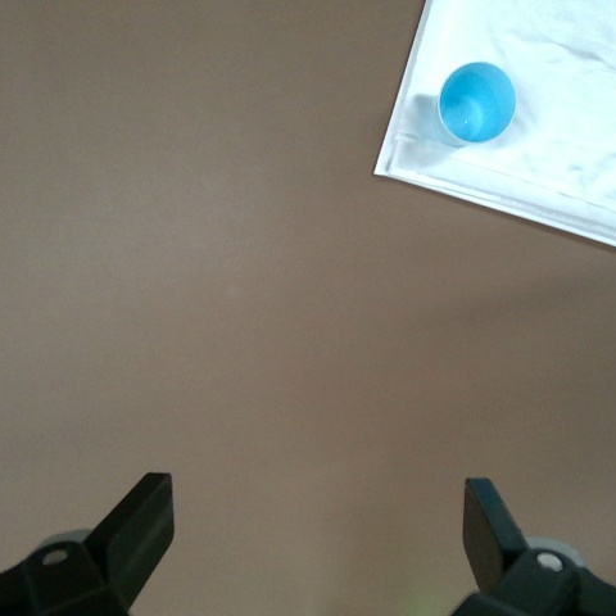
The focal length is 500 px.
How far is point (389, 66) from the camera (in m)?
0.552
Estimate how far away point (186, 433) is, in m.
0.630
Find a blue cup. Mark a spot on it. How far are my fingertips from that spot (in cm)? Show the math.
Where the fingertips would meet: at (319, 501), depth ≈ 16.4 cm
Blue cup: at (476, 103), depth ≈ 54.7 cm
Forward = object depth − fingertip depth = 54.7 − 16.4 = 38.3 cm
Right of the fingertips ≈ 15.0 cm
Down from the fingertips ≈ -29.4 cm
Straight-line distance = √(forward² + right² + down²) = √(38.3² + 15.0² + (-29.4)²) = 50.6 cm
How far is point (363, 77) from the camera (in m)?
0.554
